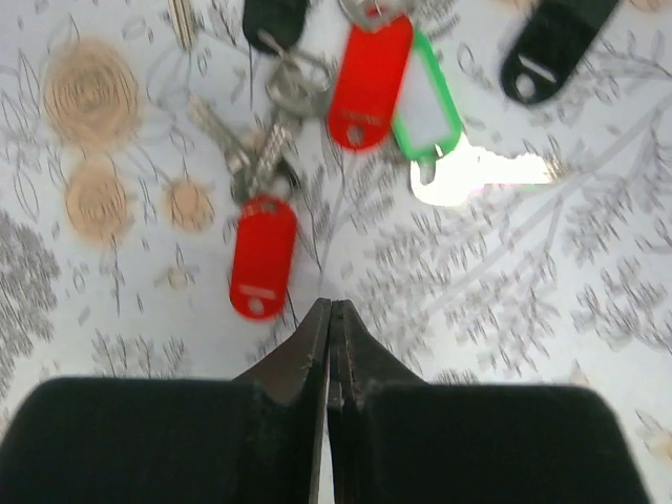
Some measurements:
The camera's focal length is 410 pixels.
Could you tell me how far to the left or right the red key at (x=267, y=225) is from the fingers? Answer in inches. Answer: 0.9 in to the left, roughly.
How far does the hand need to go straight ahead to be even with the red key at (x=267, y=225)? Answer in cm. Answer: Approximately 2.4 cm.
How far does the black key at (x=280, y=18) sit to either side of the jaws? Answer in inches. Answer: Just about 0.6 in to the left.
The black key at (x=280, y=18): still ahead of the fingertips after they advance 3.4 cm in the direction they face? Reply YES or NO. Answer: YES
